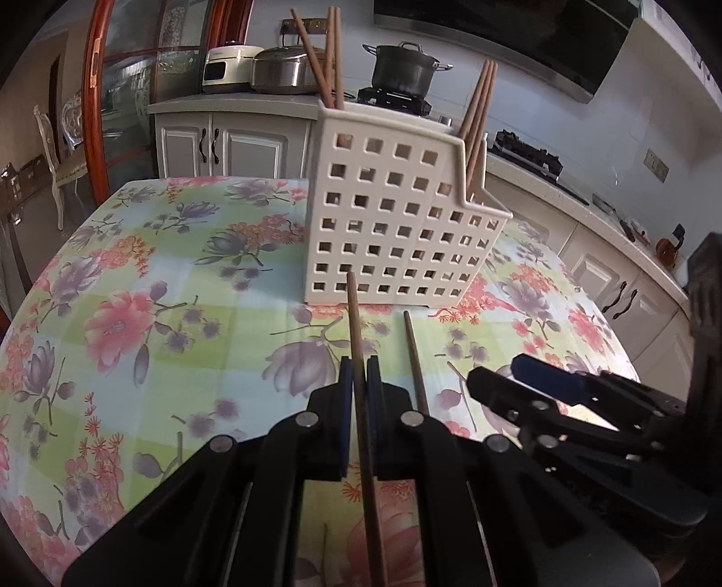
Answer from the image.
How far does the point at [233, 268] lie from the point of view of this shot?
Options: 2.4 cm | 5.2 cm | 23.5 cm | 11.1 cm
23.5 cm
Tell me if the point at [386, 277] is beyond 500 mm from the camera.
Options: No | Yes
No
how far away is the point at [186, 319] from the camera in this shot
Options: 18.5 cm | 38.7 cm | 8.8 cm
18.5 cm
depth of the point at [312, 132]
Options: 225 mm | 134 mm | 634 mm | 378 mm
634 mm
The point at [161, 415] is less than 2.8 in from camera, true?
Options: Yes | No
No
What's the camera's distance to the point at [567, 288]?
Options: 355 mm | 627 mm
355 mm
